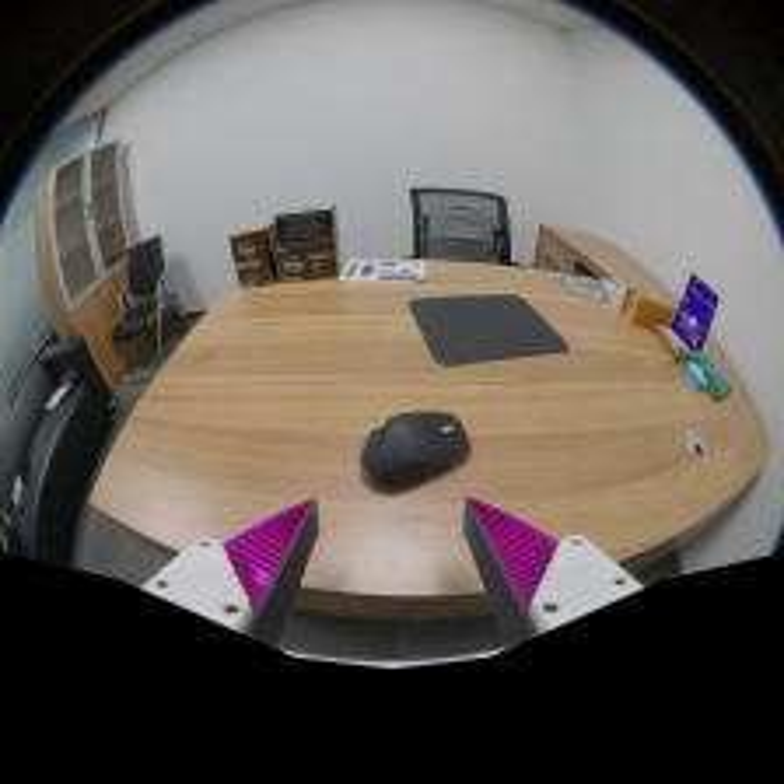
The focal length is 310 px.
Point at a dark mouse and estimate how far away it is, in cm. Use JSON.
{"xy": [411, 449], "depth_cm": 28.7}
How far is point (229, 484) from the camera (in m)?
0.29
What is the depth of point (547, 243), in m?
1.26
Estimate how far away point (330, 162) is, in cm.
139.9
